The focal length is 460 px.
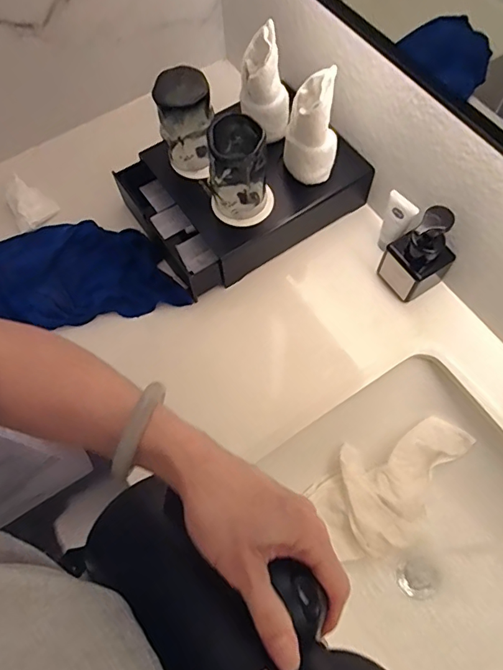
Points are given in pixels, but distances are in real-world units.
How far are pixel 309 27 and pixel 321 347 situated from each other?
16.62 inches

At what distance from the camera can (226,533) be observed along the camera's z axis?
0.879ft

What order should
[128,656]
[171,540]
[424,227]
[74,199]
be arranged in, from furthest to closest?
[74,199]
[424,227]
[171,540]
[128,656]

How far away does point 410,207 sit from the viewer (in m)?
0.60

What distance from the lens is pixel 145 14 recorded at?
2.328ft

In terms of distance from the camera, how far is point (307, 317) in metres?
0.65

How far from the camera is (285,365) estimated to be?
630 millimetres

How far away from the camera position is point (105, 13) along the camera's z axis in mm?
679

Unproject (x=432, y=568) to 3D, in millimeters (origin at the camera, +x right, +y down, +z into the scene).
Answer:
(251, 324, 636)

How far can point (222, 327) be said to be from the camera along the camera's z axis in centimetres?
65.6

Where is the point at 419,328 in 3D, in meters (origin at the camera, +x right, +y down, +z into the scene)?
(0.231, -0.009, 0.631)

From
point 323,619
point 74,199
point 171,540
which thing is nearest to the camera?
point 323,619

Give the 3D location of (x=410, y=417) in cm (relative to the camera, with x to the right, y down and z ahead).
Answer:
(22.9, 12.0, 66.4)

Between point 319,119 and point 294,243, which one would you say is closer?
point 319,119

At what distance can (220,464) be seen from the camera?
11.19 inches

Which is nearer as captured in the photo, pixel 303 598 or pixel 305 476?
pixel 303 598

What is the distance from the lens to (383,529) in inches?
24.69

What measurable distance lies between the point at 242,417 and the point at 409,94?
43.8 centimetres

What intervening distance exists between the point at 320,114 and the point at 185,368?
364 mm

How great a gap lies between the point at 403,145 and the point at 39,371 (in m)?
0.50

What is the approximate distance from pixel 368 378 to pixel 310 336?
0.317 ft

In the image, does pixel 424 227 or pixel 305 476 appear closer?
pixel 424 227

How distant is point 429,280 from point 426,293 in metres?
0.02
